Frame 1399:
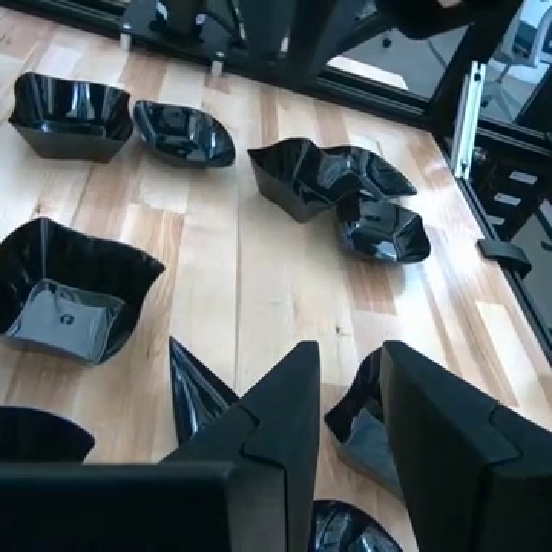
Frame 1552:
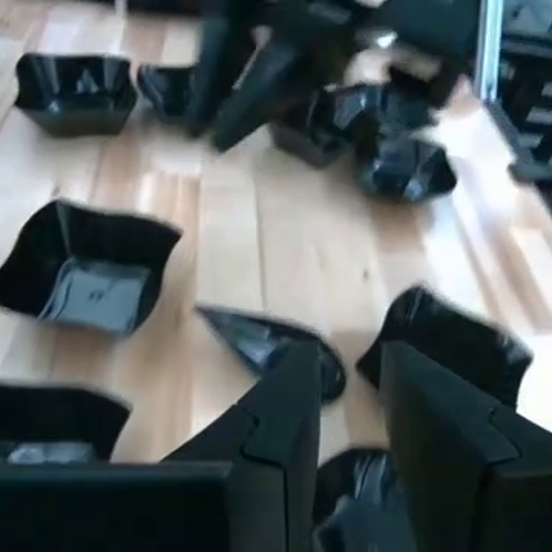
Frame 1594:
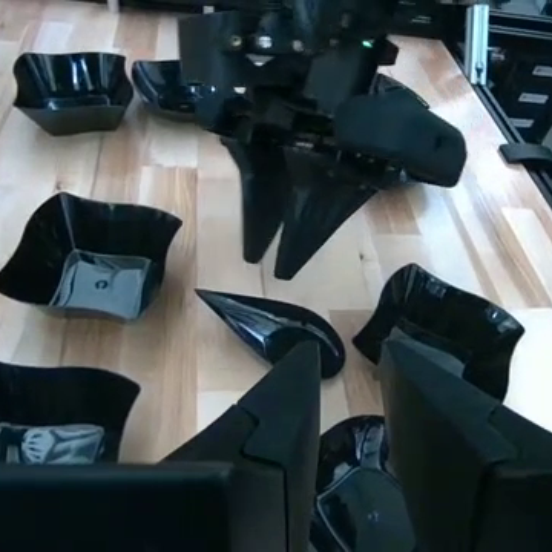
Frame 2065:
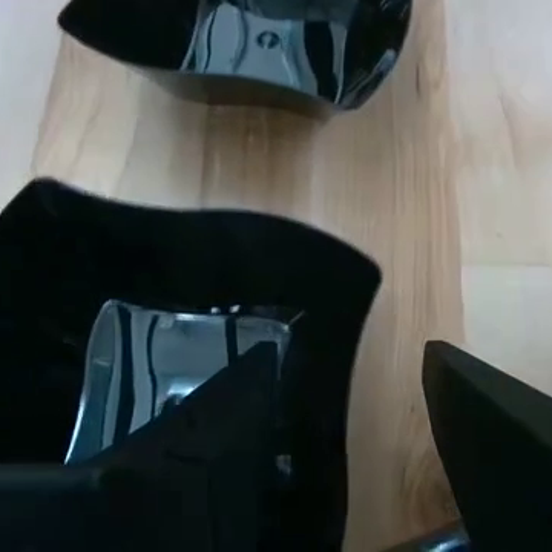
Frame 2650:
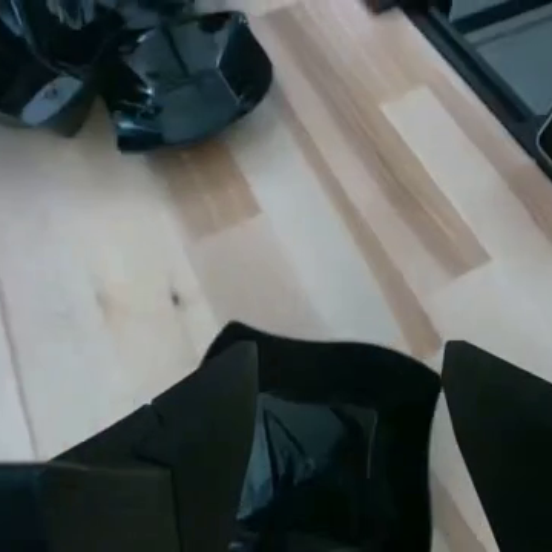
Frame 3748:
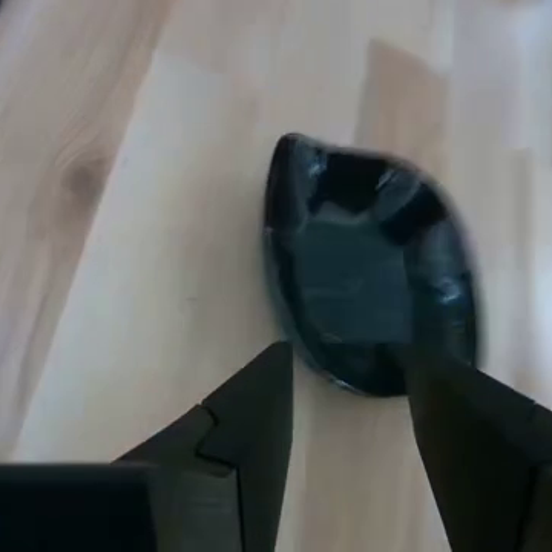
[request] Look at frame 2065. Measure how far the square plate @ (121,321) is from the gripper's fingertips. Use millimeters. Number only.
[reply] 66
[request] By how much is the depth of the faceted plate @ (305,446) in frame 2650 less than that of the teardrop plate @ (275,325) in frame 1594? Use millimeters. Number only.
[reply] 98
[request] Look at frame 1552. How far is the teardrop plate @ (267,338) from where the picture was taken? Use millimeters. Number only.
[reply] 295
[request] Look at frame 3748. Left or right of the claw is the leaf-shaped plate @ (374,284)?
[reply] right
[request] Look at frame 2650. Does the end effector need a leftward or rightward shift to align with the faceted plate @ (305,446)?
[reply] left
